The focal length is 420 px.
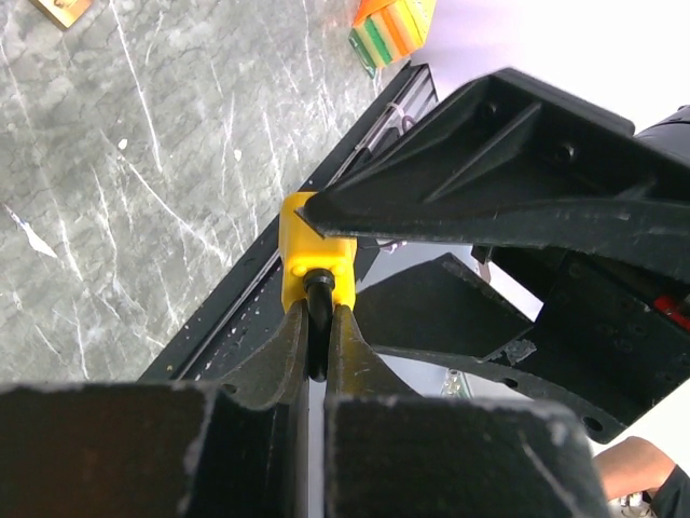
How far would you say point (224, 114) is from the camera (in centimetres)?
36.8

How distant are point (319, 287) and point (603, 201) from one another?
3.19 inches

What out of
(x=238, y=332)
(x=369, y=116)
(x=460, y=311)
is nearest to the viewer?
(x=460, y=311)

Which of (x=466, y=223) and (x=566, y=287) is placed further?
(x=566, y=287)

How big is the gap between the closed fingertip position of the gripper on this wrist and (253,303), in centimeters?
26.5

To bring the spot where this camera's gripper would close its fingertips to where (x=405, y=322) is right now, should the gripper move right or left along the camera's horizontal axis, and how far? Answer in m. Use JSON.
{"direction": "right", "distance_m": 0.032}

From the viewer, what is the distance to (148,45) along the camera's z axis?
30.8cm

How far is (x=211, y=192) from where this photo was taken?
35.9 centimetres

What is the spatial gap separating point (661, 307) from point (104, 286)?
306 mm

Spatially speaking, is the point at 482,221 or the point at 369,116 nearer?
the point at 482,221

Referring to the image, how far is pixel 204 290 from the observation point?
13.96 inches

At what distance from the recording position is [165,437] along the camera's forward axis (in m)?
0.032

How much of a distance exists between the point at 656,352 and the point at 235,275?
32.0cm

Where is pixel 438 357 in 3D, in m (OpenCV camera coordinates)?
(0.038, 0.038, 0.168)

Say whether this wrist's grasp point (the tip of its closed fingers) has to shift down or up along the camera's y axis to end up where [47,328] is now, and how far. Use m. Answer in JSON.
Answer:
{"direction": "down", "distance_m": 0.024}

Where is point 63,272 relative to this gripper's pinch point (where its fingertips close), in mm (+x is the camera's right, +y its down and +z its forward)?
(-171, -11, 115)

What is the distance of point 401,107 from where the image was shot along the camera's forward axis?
65.2 centimetres

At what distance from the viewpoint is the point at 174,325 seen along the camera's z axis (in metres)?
0.332

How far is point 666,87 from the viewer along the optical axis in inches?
23.75

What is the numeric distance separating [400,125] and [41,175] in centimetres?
50.3

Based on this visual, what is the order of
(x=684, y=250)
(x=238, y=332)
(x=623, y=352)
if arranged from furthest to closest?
(x=238, y=332) → (x=623, y=352) → (x=684, y=250)

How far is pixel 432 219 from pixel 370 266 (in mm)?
460

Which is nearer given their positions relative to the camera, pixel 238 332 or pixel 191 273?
pixel 191 273

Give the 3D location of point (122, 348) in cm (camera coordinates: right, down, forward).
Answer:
(-15.7, 6.1, 29.7)

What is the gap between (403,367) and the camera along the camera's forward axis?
2.224 ft

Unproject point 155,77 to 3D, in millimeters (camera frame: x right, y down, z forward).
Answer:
(-141, -138, 313)
